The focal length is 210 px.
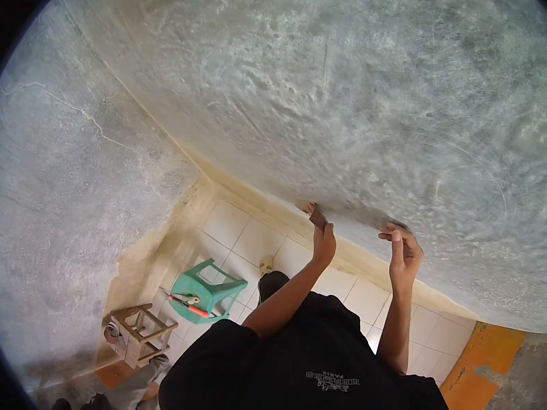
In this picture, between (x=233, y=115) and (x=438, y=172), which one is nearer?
(x=438, y=172)

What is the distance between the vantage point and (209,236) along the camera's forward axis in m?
1.61

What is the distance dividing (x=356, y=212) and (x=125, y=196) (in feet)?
3.36

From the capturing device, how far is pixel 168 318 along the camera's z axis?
4.817ft

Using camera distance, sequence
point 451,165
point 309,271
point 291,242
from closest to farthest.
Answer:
1. point 451,165
2. point 309,271
3. point 291,242

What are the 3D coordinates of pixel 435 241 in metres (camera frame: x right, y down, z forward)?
(0.290, 0.064, 0.293)

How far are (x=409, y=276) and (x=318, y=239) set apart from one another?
0.26 m

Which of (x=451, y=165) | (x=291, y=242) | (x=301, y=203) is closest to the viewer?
(x=451, y=165)

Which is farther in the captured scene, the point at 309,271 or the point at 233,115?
the point at 309,271

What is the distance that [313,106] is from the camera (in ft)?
0.70

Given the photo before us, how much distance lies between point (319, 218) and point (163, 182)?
37.13 inches

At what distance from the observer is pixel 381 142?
0.20 meters

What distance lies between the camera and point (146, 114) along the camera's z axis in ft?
2.36

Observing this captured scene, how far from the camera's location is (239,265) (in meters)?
1.51

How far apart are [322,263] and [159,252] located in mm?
1316

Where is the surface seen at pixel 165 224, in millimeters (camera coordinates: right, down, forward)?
(-729, 126, 1278)

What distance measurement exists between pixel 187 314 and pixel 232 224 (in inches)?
29.81

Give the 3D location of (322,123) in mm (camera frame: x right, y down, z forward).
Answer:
(57, -98, 233)

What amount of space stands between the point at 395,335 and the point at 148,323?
194.7 cm

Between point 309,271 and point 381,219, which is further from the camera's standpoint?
point 309,271

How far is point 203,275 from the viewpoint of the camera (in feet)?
4.86

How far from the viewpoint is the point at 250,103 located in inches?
11.00

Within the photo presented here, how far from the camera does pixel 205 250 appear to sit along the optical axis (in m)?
1.59
